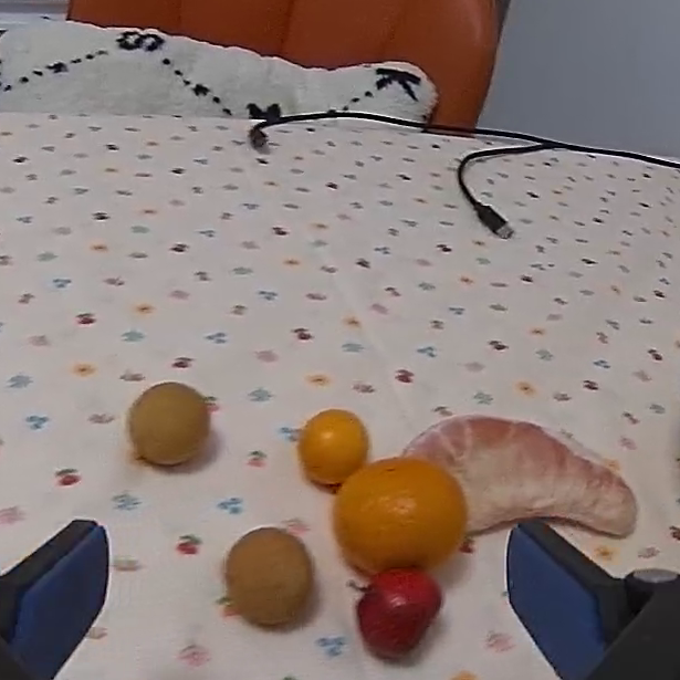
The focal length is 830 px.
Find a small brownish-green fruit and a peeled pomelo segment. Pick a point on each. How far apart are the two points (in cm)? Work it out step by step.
Small brownish-green fruit: at (168, 417), depth ≈ 25.7 cm
Peeled pomelo segment: at (513, 467), depth ≈ 27.3 cm
Difference in the image plane ≈ 11.5 cm
Depth difference = 27.3 − 25.7 = 1.6 cm
Straight-line distance = √(difference in the image plane² + depth difference²) = √(11.5² + 1.6²) = 11.6 cm
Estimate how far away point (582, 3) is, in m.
1.51
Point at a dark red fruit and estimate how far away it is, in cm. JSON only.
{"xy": [403, 602], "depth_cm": 21.2}
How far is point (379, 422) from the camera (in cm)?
30.4
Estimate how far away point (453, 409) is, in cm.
31.9
